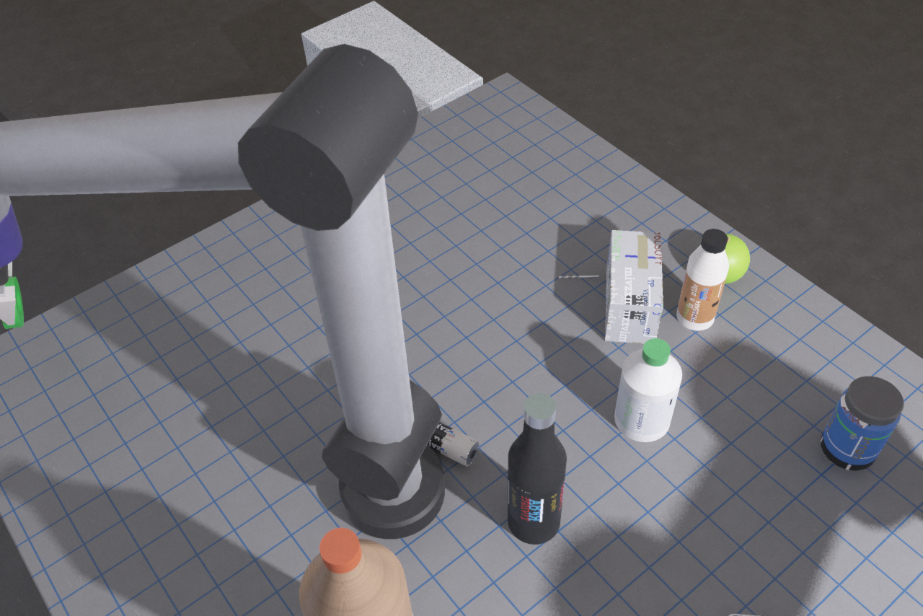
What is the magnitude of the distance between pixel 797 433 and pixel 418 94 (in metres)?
1.343

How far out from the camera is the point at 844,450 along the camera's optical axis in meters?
1.028

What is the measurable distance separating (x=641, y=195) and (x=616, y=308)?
296 millimetres

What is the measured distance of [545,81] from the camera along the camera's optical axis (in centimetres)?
291.9

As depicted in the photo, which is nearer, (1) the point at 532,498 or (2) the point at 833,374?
(1) the point at 532,498

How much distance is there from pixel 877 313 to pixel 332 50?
1974mm

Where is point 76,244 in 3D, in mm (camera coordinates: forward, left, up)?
(2515, 1071, 176)

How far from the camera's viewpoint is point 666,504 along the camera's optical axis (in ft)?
3.398

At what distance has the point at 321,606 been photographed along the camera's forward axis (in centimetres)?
70.9

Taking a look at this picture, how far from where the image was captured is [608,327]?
1168 mm

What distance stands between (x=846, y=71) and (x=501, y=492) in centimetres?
239.8

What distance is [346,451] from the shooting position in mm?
910

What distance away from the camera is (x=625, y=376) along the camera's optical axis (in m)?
1.032

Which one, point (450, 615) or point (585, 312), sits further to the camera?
point (585, 312)

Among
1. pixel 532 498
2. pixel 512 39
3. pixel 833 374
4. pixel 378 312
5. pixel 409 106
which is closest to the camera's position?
pixel 409 106

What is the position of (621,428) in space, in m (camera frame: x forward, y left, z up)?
(1.095, -0.194, -0.146)

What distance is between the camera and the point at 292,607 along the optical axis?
0.973 meters
